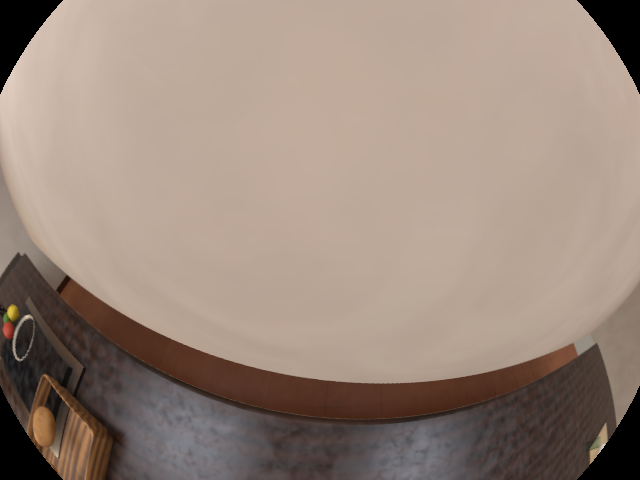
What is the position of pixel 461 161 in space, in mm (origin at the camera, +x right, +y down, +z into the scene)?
(93, -52, 112)

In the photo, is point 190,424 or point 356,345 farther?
point 190,424

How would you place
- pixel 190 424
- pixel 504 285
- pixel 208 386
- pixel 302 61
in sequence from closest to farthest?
pixel 302 61 → pixel 504 285 → pixel 190 424 → pixel 208 386

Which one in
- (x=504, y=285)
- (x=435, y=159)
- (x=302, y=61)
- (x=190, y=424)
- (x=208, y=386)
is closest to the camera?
(x=302, y=61)

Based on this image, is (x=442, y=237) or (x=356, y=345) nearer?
(x=442, y=237)

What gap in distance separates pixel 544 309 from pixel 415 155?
420 mm

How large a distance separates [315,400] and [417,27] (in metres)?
1.58

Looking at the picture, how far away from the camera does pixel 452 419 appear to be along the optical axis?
38.4 centimetres

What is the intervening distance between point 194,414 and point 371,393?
125.5 centimetres

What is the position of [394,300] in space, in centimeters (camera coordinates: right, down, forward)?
(7.9, 6.4, 20.9)

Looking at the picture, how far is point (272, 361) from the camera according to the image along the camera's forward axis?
39.4 centimetres

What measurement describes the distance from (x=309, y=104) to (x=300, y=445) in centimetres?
62.0

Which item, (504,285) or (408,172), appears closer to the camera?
(408,172)

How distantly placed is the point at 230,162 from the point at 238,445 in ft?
1.93

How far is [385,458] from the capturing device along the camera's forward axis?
314 millimetres

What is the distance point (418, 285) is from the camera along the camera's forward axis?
191 mm

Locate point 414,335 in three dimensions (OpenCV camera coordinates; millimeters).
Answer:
(136, 137, 262)

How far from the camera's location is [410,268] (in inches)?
6.98

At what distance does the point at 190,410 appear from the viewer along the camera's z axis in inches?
13.52

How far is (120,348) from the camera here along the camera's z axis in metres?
0.39

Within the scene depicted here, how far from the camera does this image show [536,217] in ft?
0.40

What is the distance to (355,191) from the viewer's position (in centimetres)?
13.7

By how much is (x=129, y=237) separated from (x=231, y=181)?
0.638 ft
